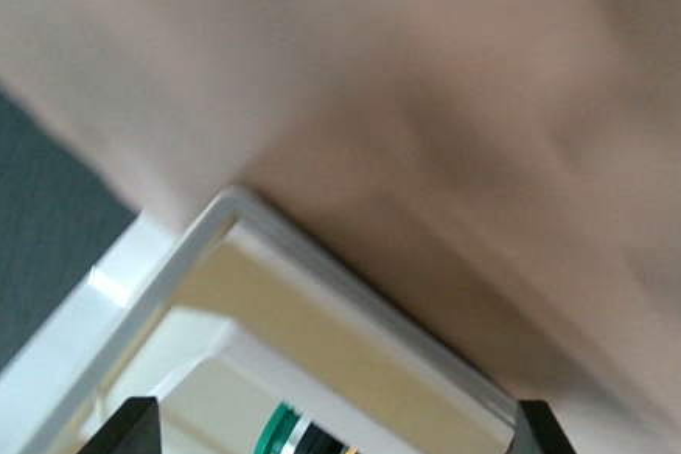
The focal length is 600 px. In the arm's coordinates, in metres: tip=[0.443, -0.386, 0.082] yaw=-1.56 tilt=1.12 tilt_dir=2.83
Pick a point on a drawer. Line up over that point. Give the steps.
Drawer: at (386, 322)
Spot straight below the gripper: (492, 180)
Error right in the image ~ -0.033 m
Error up in the image ~ -0.214 m
Image right, in the arm's axes = (cos(yaw), sin(yaw)) = (cos(-1.56), sin(-1.56)) = (0.011, -1.000)
Image up, in the arm's axes = (-sin(yaw), cos(yaw)) = (1.000, 0.011)
Move = error right * image right + error up * image up = -0.033 * (0.011, -1.000) + (-0.214) * (1.000, 0.011) = (-0.214, 0.031) m
New position = tip + move = (0.443, -0.386) + (-0.214, 0.031) = (0.229, -0.355) m
Length of the move = sqrt((-0.214)**2 + 0.031**2) = 0.216 m
Lined up to begin with (within 0.02 m)? 0.216 >= 0.02, so no
